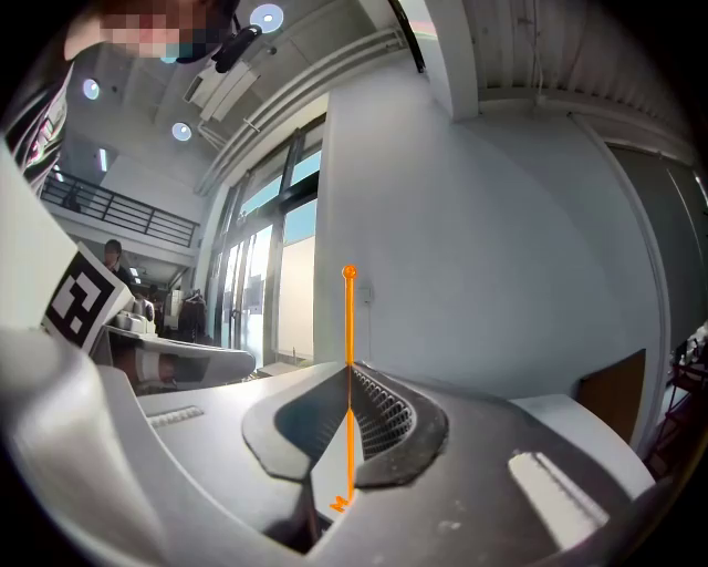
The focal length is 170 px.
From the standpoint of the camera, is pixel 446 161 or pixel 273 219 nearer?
pixel 446 161

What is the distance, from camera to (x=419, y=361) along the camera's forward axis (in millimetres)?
709

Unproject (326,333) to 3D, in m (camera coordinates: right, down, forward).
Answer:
(-0.165, 0.330, 0.995)

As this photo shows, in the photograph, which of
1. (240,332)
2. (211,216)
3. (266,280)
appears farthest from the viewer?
(211,216)

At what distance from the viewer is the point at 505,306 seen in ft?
1.872

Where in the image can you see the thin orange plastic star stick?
[349,321]

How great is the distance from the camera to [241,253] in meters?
2.333

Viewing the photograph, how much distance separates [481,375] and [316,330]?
918 mm

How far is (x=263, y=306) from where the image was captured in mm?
1774

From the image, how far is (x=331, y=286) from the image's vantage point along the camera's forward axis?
104.4 cm

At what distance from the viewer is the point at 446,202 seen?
2.538 ft

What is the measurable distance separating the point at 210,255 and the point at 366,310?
168.16 inches

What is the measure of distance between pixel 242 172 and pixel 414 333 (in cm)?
504.6

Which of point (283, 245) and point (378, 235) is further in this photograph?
point (283, 245)

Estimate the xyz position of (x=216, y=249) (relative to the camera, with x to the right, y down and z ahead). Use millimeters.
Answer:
(-3117, -695, 3131)

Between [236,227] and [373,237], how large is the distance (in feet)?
9.459

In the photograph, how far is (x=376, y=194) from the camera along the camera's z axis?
39.38 inches

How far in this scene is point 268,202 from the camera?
216.1 centimetres
